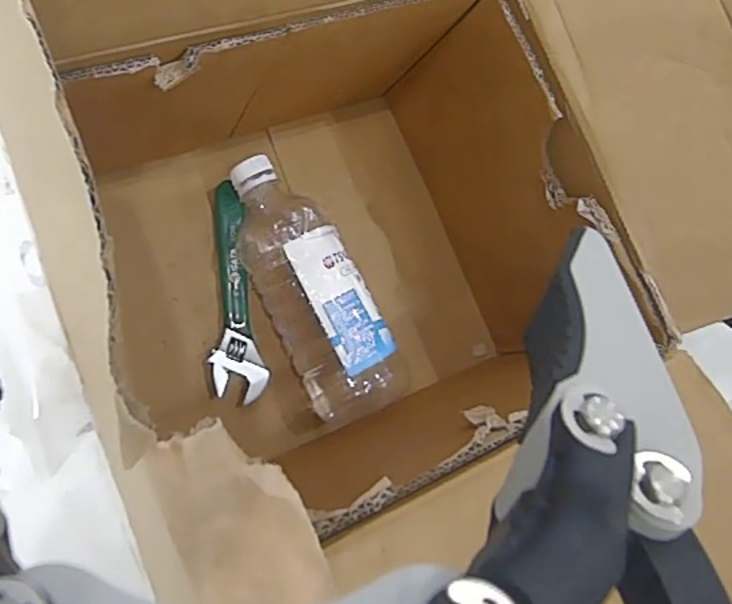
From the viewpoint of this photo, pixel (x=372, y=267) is 49.1 cm away.
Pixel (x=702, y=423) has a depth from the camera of 36.7 cm.
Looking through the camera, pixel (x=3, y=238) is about 38.4 cm away.
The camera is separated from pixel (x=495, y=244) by 47.6 cm.
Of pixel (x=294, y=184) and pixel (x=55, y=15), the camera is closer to pixel (x=55, y=15).
